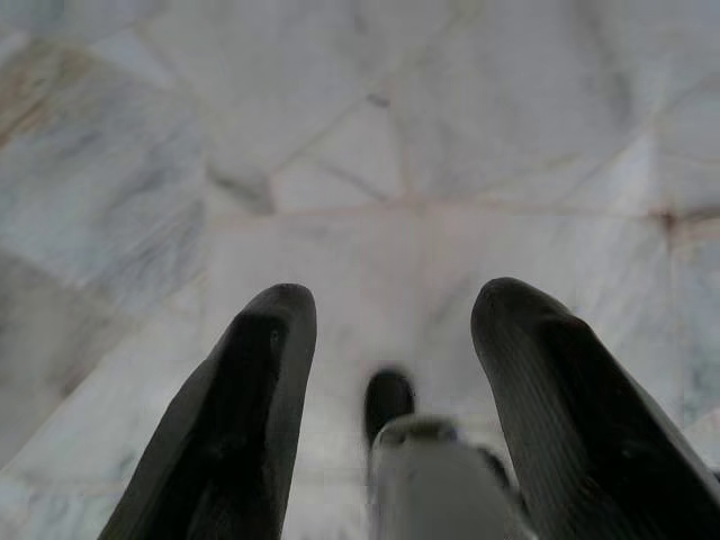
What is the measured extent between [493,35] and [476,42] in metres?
0.04

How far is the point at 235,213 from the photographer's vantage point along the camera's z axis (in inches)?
27.30

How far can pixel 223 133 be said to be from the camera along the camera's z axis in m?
0.72

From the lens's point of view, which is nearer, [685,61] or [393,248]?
[393,248]

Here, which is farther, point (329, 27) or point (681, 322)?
point (329, 27)

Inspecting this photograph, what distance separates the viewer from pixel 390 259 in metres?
0.68

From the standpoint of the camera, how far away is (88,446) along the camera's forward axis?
2.181 ft

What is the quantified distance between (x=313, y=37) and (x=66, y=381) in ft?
2.19

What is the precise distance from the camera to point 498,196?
0.69m

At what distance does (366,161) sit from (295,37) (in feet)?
0.89

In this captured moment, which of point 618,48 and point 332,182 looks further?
point 618,48

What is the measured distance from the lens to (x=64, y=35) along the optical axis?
830mm

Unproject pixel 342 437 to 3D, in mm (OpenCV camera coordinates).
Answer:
(-31, 239, 658)

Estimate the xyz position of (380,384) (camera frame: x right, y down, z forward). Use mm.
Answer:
(24, 163, 659)

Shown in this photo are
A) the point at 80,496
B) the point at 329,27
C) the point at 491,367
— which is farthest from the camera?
the point at 329,27

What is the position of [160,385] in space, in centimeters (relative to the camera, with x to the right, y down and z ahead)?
(-29.9, 16.9, 67.2)

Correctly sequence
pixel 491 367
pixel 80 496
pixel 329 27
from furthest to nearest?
1. pixel 329 27
2. pixel 80 496
3. pixel 491 367

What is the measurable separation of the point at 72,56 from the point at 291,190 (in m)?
0.51

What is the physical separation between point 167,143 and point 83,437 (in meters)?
0.46

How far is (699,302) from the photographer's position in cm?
67.7

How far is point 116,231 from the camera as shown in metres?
0.70

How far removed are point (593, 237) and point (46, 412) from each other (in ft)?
2.79

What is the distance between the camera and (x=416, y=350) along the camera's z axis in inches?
26.29
